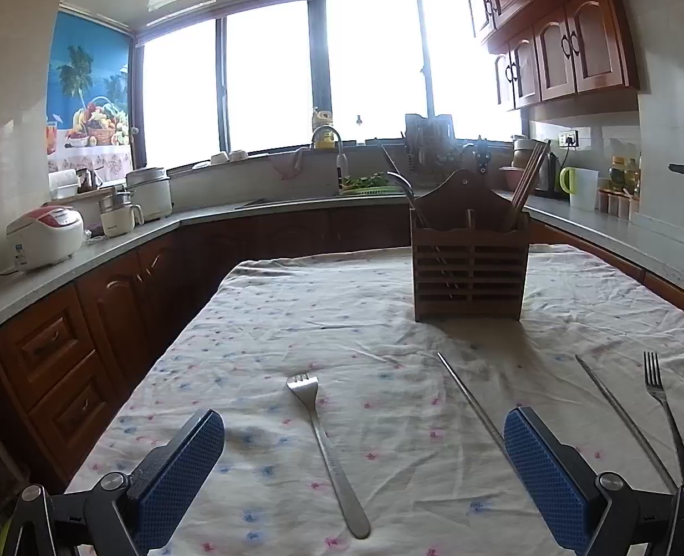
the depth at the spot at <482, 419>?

0.241m

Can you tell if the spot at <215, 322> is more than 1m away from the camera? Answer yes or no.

no

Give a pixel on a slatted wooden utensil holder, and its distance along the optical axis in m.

<469, 267>, 0.390m

